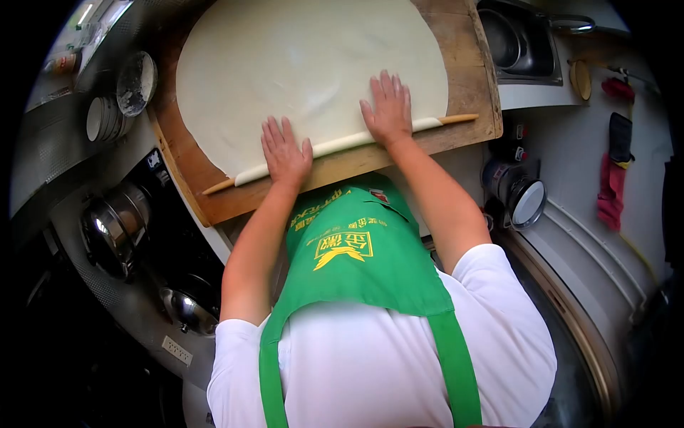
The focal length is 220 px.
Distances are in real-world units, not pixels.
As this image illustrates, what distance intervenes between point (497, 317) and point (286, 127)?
1.696 feet

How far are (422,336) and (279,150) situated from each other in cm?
44.9

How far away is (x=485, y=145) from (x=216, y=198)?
1612 millimetres

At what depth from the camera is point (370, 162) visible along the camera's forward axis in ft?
1.789

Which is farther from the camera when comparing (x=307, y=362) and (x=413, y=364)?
(x=307, y=362)

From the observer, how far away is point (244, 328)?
245 millimetres

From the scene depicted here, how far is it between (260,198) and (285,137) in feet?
0.603

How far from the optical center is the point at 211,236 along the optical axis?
0.687 metres

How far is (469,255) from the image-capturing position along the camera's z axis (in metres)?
0.250

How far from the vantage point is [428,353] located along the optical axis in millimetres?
156

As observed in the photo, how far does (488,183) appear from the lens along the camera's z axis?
4.390 ft

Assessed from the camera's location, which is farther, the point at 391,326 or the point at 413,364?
the point at 391,326

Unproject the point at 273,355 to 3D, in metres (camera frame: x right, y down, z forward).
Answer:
(-0.078, 0.156, 0.192)

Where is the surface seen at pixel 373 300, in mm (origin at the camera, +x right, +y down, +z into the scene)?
(26, 84, 197)

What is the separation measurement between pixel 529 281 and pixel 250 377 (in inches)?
62.89

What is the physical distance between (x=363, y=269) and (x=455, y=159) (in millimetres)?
1478

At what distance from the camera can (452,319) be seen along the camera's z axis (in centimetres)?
18.0

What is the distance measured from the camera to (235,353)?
0.656 feet

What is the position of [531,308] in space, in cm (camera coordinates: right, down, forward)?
(19.6, 10.2, 15.1)

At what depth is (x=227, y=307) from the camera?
29.1 cm
